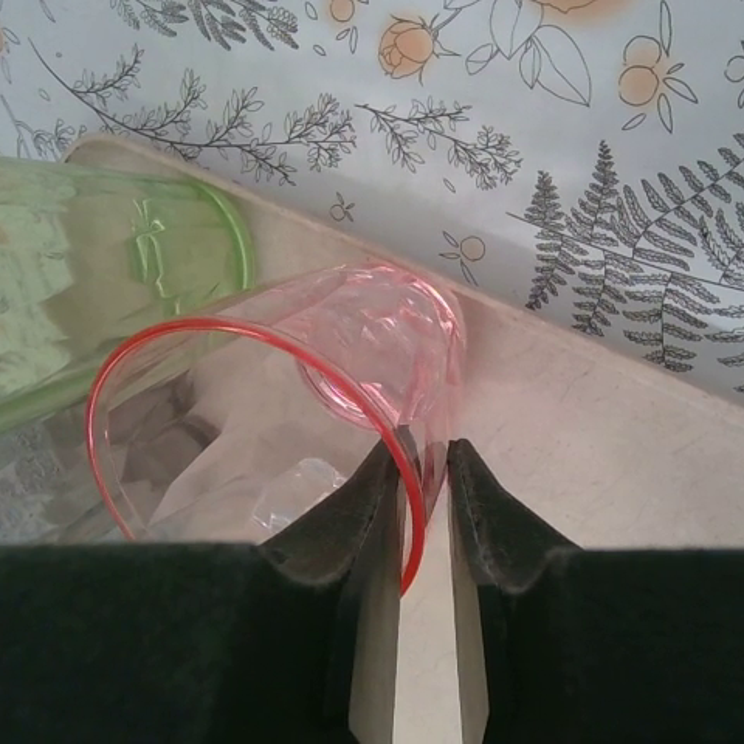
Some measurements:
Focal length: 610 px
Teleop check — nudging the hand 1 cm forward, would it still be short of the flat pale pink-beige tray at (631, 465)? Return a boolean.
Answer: true
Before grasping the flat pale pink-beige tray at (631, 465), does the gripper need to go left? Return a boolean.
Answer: false
